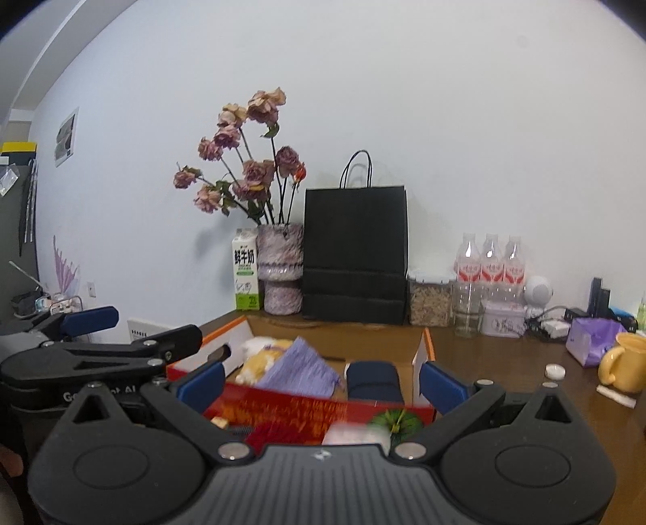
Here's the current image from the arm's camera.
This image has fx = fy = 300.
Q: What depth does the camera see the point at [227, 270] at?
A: Estimated at 37.7 inches.
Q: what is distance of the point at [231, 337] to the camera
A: The point at [231, 337] sits about 19.2 inches away.
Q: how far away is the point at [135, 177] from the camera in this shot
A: The point at [135, 177] sits about 40.8 inches away.
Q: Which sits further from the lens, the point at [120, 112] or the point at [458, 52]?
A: My answer is the point at [120, 112].
